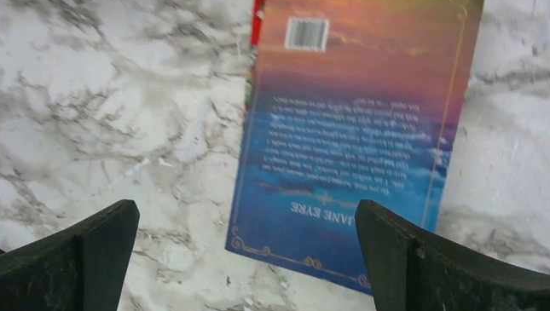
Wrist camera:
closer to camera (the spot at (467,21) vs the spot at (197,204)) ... the spot at (467,21)
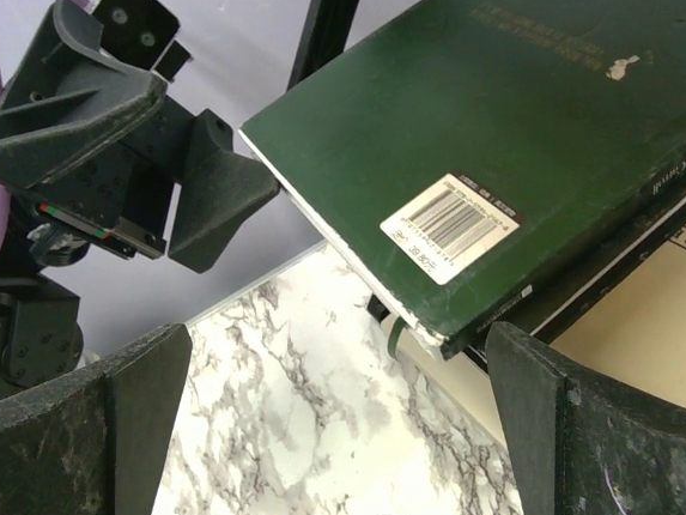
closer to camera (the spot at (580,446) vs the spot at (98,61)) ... the spot at (580,446)
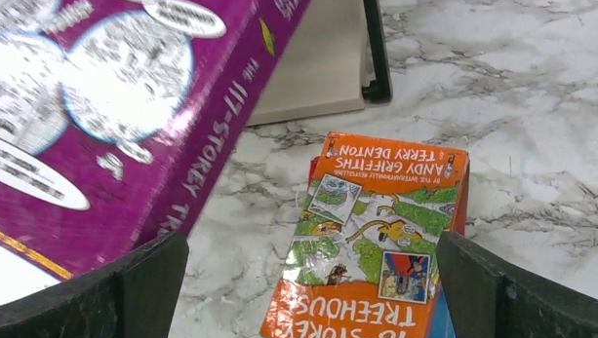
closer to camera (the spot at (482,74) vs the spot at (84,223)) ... the spot at (84,223)
